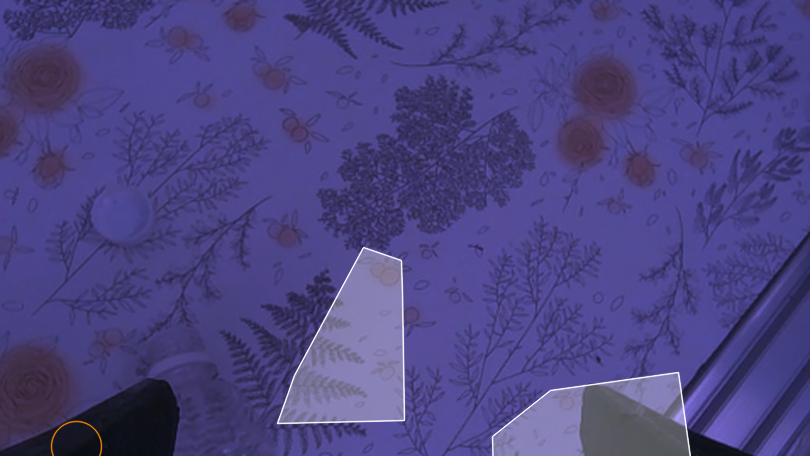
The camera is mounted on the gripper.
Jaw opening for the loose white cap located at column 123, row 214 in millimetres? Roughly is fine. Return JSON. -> {"value_mm": 34}
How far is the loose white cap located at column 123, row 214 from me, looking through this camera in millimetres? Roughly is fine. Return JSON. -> {"value_mm": 356}
